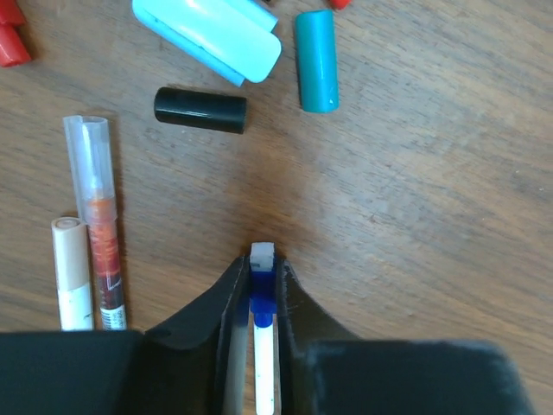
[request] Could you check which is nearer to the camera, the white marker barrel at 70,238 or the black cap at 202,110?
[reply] the black cap
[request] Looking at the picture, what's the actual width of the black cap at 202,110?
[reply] ~1.2cm
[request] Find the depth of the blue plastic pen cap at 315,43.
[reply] ~10.4cm
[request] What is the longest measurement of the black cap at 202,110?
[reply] ~3.1cm
